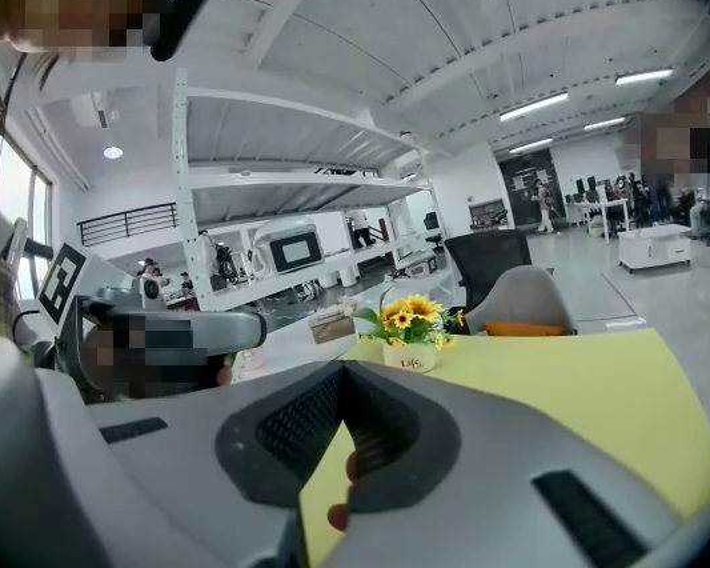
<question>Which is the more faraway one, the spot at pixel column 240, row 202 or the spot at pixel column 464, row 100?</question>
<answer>The spot at pixel column 464, row 100</answer>
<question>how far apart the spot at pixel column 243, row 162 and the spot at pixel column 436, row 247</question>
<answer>5.06 meters</answer>
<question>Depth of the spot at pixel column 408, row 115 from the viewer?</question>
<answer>2.54 meters</answer>
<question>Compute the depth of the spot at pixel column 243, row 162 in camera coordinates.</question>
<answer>1.11 meters</answer>
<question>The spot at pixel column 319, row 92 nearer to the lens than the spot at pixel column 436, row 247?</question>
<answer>Yes</answer>
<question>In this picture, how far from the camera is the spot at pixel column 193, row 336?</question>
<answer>0.10 meters</answer>
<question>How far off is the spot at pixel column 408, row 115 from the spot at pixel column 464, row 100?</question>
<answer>0.95 meters</answer>
